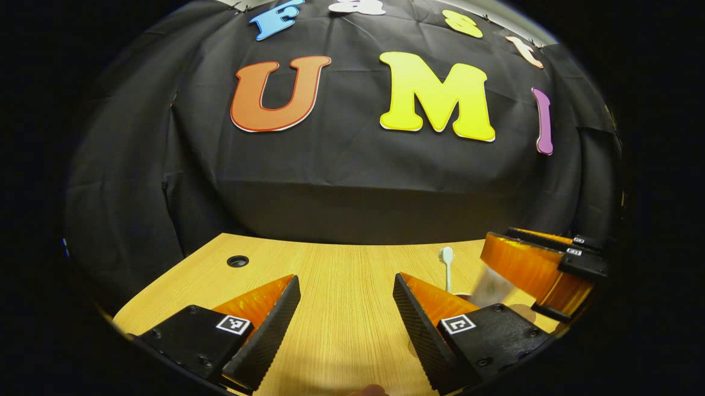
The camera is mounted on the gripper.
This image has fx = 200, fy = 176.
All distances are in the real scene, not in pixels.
What distance is there between the spot at pixel x=451, y=234 and the spot at pixel x=348, y=289? Tell me briefly. Answer: approx 33.1cm
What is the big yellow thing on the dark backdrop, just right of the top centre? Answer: A letter M
depth from camera for the spot at pixel x=377, y=297
Tell me briefly. Answer: 26.8cm or so.
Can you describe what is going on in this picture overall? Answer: A wide-angle view looks over a light wooden table, with black and orange gripper fingers in the foreground and a second similar gripper on the right. A white utensil lies on the table near the right side. Behind the table hangs a dark cloth decorated with large colourful letters.
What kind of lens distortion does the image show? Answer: Fisheye distortion with dark corners
Is the spot at pixel x=370, y=345 more distant from the camera than 40cm? Answer: Nope.
dist the wooden desk located at x=340, y=328 to the spot at pixel x=377, y=297? Tell me briefly. Answer: 9.0cm or so.
